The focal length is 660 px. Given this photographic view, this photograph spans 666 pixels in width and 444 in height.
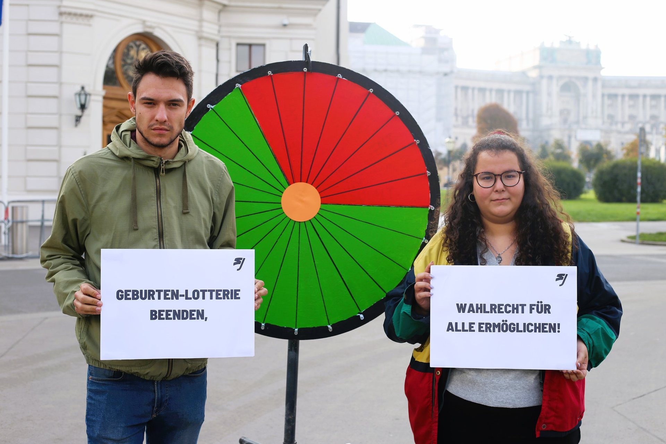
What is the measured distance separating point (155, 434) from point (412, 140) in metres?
1.44

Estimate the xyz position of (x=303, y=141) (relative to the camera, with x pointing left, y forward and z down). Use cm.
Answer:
(12, 262, -32)

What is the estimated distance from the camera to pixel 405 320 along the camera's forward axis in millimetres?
1976

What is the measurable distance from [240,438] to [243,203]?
1.24 m

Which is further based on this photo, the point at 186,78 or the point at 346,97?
the point at 346,97

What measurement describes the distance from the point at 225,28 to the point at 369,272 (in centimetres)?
1626

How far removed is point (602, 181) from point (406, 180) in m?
34.9

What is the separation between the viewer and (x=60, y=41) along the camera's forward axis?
14.5m

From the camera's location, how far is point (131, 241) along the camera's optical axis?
1.91 meters

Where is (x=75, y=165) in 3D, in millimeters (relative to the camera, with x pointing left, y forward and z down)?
(726, 1854, -159)

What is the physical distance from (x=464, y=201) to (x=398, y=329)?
0.46 m

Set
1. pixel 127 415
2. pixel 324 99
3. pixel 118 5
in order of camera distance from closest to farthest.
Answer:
pixel 127 415
pixel 324 99
pixel 118 5

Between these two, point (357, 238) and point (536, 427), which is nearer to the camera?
point (536, 427)

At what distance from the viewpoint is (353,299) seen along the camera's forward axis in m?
2.70

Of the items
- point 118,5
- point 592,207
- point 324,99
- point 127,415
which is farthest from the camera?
point 592,207

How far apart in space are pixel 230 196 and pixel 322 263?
69 centimetres

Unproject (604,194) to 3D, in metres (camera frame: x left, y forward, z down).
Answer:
(-14.37, 34.91, -1.48)

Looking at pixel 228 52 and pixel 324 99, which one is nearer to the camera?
pixel 324 99

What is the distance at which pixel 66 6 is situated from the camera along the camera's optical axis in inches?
563

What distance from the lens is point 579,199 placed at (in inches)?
1496

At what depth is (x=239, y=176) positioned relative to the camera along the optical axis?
261 centimetres

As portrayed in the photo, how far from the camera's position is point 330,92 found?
103 inches

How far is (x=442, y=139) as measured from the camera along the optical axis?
7756 centimetres
